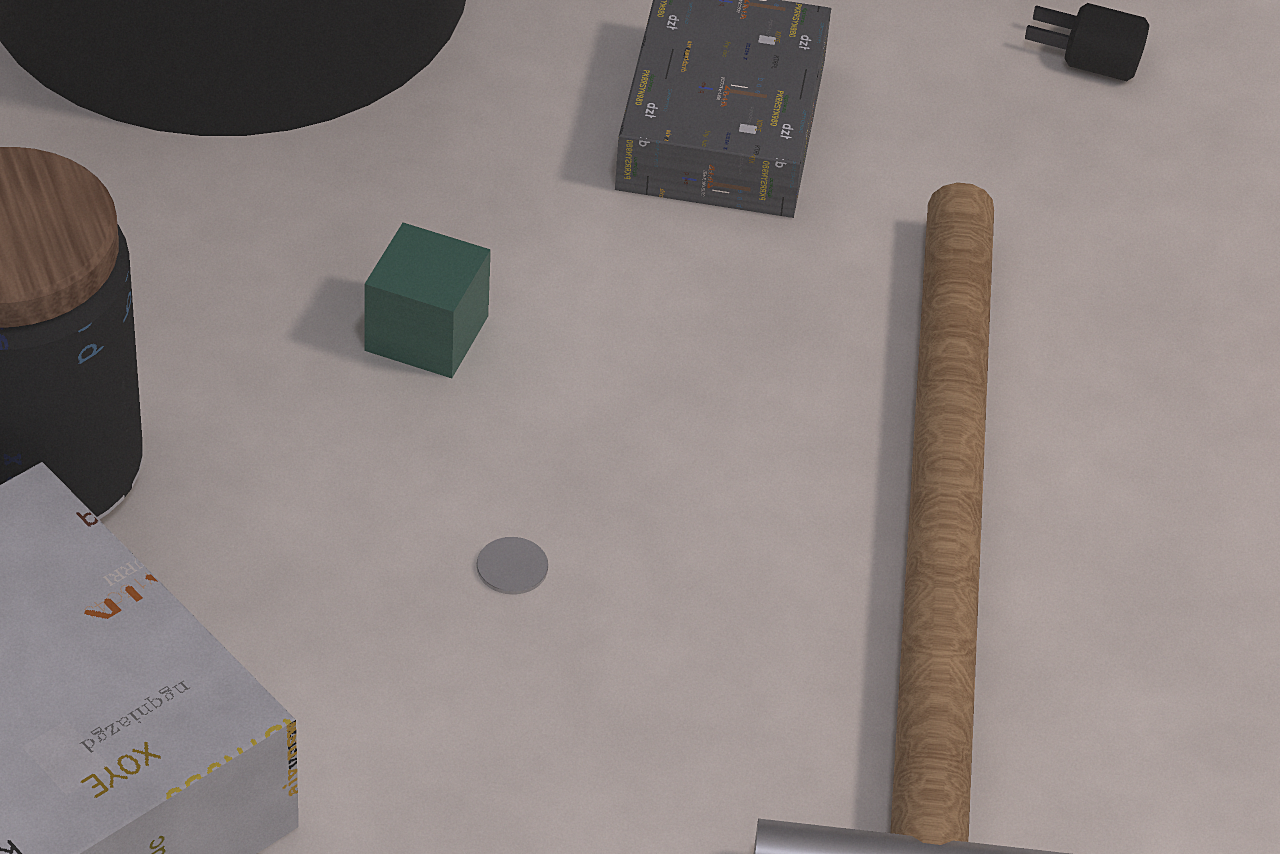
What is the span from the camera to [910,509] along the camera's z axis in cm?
121.3

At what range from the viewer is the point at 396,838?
1.124 m

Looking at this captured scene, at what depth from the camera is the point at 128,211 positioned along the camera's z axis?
1310mm

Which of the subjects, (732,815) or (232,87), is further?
(232,87)

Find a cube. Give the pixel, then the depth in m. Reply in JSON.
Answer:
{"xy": [426, 300], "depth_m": 1.240}

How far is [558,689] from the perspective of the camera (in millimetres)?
1169

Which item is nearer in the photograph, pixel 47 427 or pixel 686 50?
pixel 47 427

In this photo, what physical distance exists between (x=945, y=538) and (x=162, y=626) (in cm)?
26.9

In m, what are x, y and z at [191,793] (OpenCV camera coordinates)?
(-0.136, 0.111, 1.067)

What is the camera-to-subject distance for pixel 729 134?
1.314m

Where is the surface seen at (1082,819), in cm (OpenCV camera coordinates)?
(14.4, 12.8, 114.5)

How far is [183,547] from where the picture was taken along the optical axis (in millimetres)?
1201

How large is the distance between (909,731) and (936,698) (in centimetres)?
1.5

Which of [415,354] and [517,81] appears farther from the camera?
[517,81]

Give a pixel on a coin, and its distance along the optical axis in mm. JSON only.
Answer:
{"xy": [512, 565], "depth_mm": 1201}

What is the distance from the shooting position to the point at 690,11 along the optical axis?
136.1 cm

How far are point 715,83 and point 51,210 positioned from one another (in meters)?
0.300

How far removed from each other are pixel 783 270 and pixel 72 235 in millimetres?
296

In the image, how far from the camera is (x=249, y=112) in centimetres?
133.3
